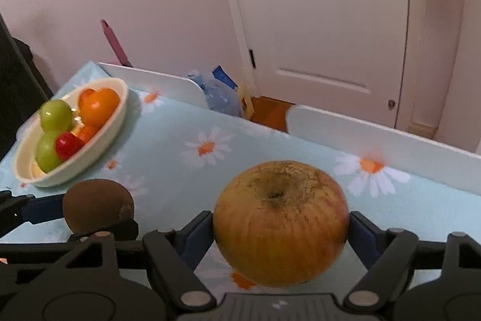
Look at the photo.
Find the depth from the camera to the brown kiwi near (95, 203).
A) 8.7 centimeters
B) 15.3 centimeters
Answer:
B
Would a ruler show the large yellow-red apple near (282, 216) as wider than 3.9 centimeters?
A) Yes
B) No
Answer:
A
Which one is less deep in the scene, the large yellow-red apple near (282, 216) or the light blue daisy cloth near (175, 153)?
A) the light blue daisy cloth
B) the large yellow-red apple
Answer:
B
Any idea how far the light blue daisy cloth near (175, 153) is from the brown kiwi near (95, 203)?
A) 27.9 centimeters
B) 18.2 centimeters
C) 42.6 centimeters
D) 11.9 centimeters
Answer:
D
